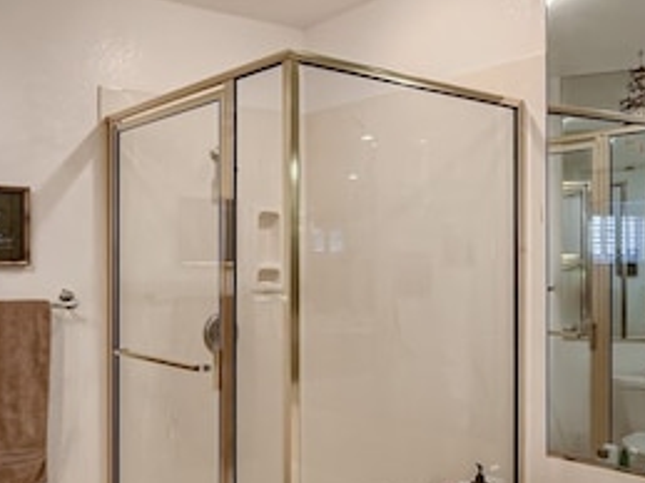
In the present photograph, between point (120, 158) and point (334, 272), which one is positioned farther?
point (120, 158)

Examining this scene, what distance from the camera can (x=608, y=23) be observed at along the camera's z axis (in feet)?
8.27

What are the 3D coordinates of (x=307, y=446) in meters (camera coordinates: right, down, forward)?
(-0.05, 0.60, 2.18)

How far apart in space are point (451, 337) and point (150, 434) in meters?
1.12

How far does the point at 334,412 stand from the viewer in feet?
7.58

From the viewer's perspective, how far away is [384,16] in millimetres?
3110

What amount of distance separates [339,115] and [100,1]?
119 centimetres

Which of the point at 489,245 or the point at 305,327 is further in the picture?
the point at 489,245

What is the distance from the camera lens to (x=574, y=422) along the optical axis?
2.53 meters

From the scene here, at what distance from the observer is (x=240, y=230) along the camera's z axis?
2343mm

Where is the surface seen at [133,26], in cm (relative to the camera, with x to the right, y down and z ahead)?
(-75, -84, 298)

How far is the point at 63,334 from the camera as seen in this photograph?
2.75 m

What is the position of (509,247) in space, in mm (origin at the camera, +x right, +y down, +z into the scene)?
(612, 31, 2711)

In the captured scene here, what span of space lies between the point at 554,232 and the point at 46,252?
176cm

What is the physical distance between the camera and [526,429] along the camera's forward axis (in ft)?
8.63

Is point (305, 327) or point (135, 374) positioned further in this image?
point (135, 374)

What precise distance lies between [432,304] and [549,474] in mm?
664

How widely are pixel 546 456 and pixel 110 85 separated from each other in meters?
2.05

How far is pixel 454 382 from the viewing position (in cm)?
264

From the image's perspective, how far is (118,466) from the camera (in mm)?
2805

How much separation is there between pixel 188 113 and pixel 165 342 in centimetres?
79
